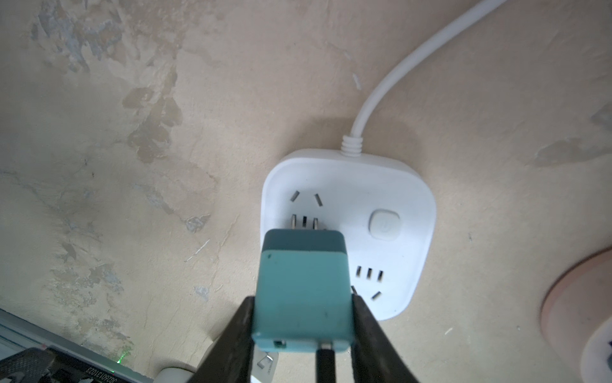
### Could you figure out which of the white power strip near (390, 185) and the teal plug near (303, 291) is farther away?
the white power strip

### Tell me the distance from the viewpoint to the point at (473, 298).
154 mm

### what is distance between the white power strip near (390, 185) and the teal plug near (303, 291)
65 mm

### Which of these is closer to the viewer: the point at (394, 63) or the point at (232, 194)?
the point at (394, 63)

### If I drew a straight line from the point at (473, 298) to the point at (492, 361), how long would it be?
61 mm

